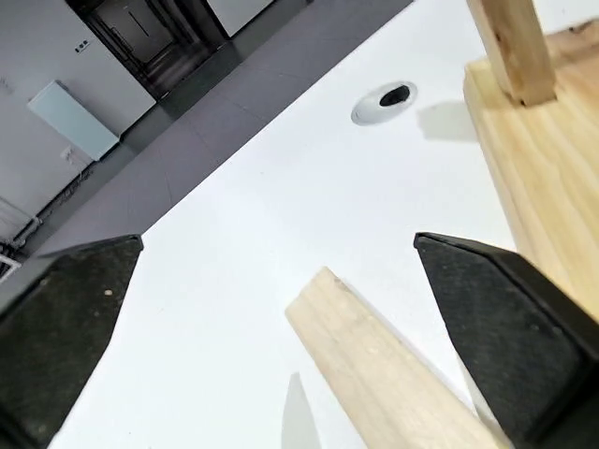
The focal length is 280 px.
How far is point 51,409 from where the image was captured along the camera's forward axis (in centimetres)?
5.5

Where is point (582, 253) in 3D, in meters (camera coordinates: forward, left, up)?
(0.113, -0.116, -0.008)

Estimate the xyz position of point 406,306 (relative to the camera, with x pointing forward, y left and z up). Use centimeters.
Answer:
(14.7, -5.8, -3.8)

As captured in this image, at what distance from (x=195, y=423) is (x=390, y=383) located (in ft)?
0.43

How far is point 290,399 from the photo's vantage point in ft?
0.50

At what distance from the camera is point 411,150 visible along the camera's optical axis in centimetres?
21.7

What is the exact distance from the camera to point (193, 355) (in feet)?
0.72

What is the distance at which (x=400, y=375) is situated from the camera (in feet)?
0.41

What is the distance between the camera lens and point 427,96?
0.805 ft

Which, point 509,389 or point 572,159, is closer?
point 509,389

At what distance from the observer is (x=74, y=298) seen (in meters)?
0.07

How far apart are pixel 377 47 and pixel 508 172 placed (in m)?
0.30

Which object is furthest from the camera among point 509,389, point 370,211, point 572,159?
point 370,211

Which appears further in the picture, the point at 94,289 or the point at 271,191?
the point at 271,191

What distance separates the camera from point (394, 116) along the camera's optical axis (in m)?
0.26

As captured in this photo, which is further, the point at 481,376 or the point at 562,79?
the point at 562,79

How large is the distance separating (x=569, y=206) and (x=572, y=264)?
0.092 ft

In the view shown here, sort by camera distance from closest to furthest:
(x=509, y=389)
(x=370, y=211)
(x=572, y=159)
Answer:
(x=509, y=389)
(x=572, y=159)
(x=370, y=211)

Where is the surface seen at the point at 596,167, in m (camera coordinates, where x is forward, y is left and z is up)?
(0.125, -0.135, 0.030)

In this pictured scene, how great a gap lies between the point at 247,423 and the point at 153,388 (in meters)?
0.11

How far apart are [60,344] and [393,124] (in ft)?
0.86

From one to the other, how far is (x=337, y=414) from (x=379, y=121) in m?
0.24

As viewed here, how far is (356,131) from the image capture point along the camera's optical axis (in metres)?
0.28
